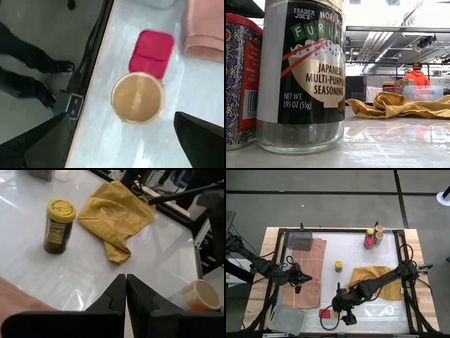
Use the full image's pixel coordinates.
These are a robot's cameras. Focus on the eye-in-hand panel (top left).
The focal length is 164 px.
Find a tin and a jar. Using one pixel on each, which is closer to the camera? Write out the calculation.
Tin: at (151, 47), depth: about 21.4 cm
Jar: at (138, 97), depth: about 18.1 cm
Comparison: 18.1 < 21.4
Closer to the camera: jar
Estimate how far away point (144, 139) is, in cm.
27.8
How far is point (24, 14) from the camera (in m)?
1.352
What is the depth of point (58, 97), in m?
0.272
